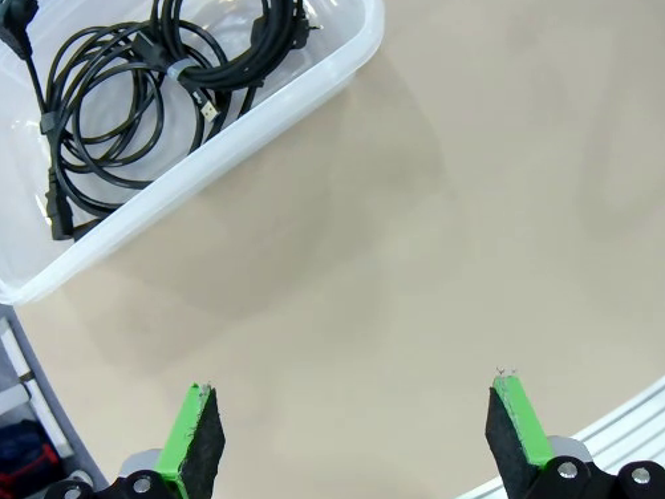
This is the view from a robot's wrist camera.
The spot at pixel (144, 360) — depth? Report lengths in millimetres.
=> approximately 393 millimetres
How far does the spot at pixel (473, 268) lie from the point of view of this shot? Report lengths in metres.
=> approximately 0.367 metres
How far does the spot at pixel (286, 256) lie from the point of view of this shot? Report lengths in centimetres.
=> approximately 37.9 centimetres
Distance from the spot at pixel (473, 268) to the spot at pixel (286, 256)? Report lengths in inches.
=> approximately 5.8 inches
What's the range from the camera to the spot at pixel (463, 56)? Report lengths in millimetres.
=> approximately 362 millimetres
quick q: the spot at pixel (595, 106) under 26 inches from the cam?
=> yes
